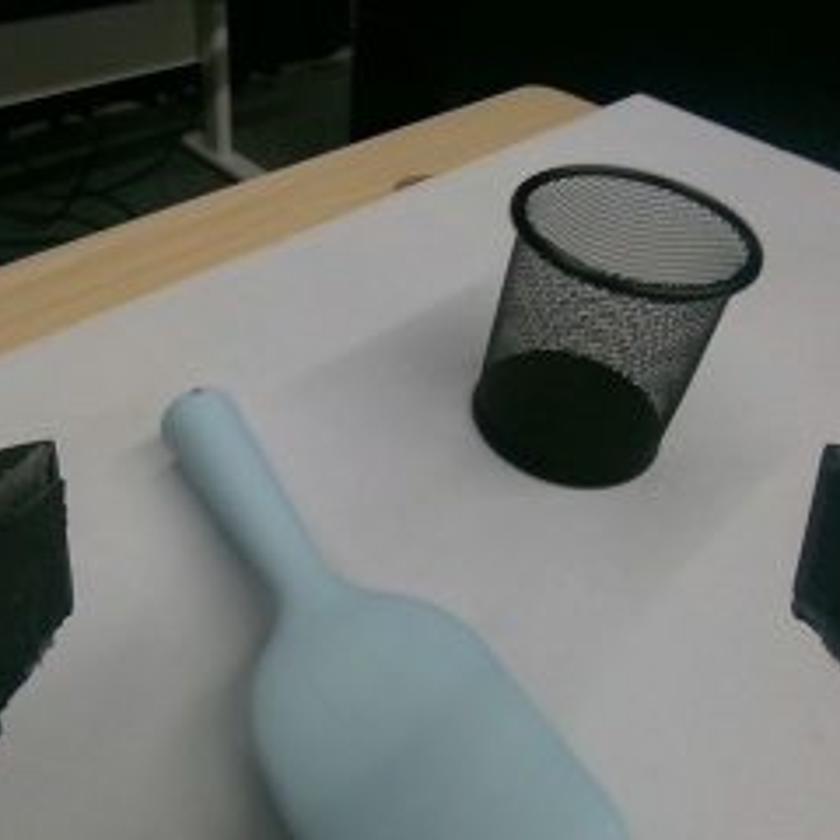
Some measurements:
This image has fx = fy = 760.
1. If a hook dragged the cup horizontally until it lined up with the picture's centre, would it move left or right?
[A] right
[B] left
B
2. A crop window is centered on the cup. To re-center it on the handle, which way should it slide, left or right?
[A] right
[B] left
B
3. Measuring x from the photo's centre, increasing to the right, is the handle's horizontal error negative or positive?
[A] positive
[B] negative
B
